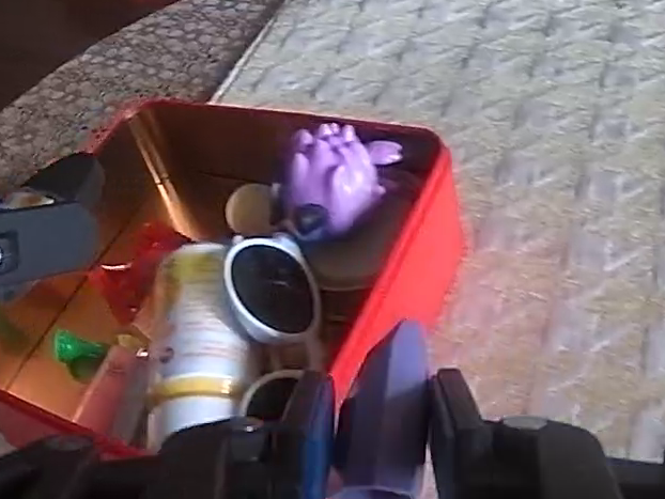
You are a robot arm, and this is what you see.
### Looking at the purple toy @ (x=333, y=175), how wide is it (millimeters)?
Maybe 41 mm.

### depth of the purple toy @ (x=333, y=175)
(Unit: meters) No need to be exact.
Around 0.32 m.

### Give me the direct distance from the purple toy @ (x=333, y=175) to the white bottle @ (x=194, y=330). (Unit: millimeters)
My estimate is 84 mm.

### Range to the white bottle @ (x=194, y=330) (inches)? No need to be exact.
It's roughly 12 in from the lens.

